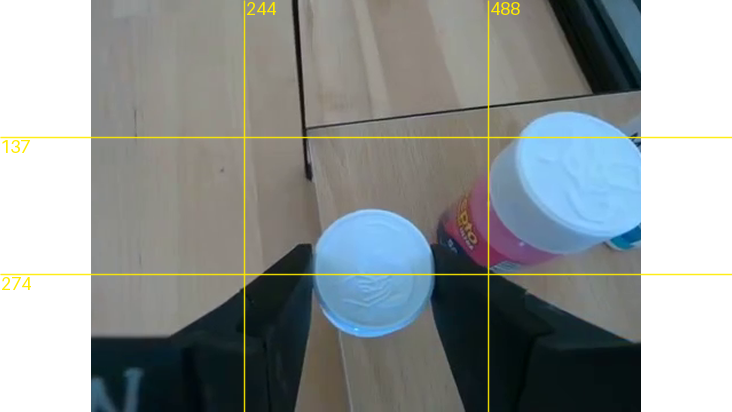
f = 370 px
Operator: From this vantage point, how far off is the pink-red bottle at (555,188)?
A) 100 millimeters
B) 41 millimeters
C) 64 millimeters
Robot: A) 100 millimeters
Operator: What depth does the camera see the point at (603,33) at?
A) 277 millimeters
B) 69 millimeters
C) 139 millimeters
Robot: A) 277 millimeters
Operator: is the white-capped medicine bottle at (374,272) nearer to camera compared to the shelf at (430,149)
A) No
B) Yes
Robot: B) Yes
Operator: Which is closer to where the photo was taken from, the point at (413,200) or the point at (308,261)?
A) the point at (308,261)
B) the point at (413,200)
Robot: A) the point at (308,261)
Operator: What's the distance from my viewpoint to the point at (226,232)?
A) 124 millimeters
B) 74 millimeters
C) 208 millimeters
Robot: C) 208 millimeters
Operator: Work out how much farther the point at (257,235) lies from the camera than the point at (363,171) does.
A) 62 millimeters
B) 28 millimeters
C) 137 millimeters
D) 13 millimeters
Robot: B) 28 millimeters
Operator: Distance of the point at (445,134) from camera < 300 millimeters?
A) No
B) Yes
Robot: B) Yes
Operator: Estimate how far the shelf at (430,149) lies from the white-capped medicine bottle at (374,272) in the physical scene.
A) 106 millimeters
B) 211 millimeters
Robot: A) 106 millimeters
